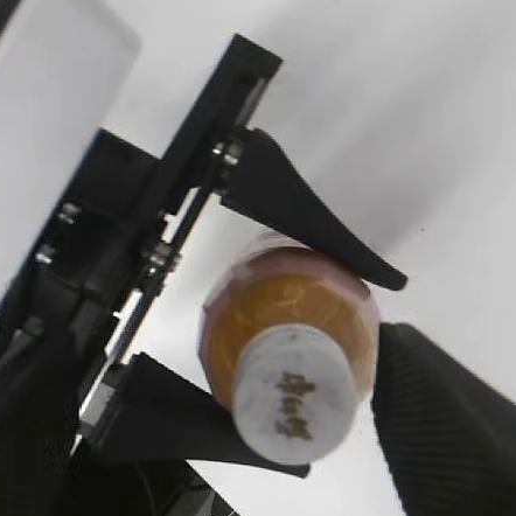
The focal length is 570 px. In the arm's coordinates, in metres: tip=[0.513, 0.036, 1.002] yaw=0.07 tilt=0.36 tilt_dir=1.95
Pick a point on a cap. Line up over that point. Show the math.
Cap: at (297, 394)
Where the gripper would land: (244, 320)
Gap right in the image: about 0.014 m
Gap up in the image: about -0.010 m
Image right, in the arm's axes = (cos(yaw), sin(yaw)) = (cos(0.07), sin(0.07)) = (0.998, 0.070)
Image up, in the arm's axes = (-sin(yaw), cos(yaw)) = (-0.070, 0.998)
Move = gap right * image right + gap up * image up = 0.014 * (0.998, 0.070) + (-0.010) * (-0.070, 0.998) = (0.015, -0.009) m
New position = tip + move = (0.513, 0.036) + (0.015, -0.009) = (0.528, 0.027) m
Distance to move = sqrt(0.015^2 + (-0.009)^2) = 0.017 m
Already lined up (within 0.02 m)? 0.017 < 0.02, so yes
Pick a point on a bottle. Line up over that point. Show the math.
Bottle: at (290, 337)
Where the gripper would land: (244, 320)
Gap right in the image: about 0.013 m
Gap up in the image: about 0.002 m
Image right, in the arm's axes = (cos(yaw), sin(yaw)) = (cos(0.07), sin(0.07)) = (0.998, 0.070)
Image up, in the arm's axes = (-sin(yaw), cos(yaw)) = (-0.070, 0.998)
Move = gap right * image right + gap up * image up = 0.013 * (0.998, 0.070) + 0.002 * (-0.070, 0.998) = (0.013, 0.003) m
New position = tip + move = (0.513, 0.036) + (0.013, 0.003) = (0.526, 0.039) m
Distance to move = sqrt(0.013^2 + 0.003^2) = 0.013 m
Already lined up (within 0.02 m)? 0.013 < 0.02, so yes
